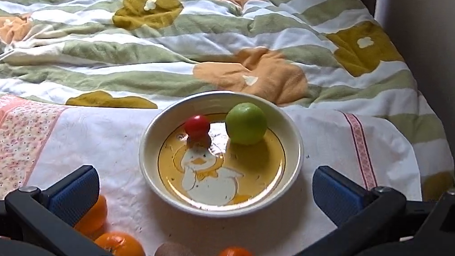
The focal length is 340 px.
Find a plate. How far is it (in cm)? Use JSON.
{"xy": [214, 177], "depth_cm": 39.6}
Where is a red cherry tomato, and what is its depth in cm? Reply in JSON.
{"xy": [197, 126], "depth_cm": 43.5}
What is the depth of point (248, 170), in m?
0.399
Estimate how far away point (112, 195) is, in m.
0.389
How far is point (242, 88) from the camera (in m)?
0.791
